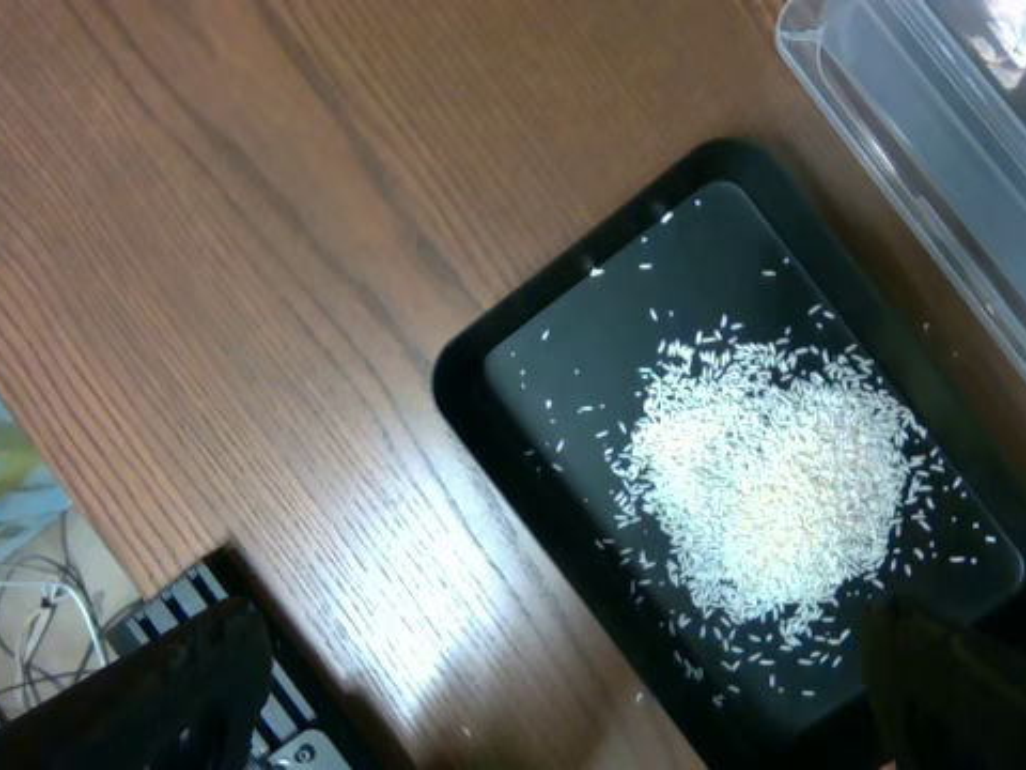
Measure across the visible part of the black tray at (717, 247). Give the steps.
Real size ≈ 20.5 cm
Edge pixels: (596, 614), (931, 362)
Apparent size = sqrt((931 - 596)^2 + (614 - 362)^2) = 419 px
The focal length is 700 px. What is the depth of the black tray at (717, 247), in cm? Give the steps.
Depth = focal length * real size / apparent size = 700 * 20.5 / 419 = 34.2 cm
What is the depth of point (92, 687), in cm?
7.1
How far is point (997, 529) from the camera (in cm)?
33.6
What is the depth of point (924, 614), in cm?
9.1
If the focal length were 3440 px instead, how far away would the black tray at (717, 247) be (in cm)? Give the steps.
Depth = focal length * real size / apparent size = 3440 * 20.5 / 419 = 168.3 cm
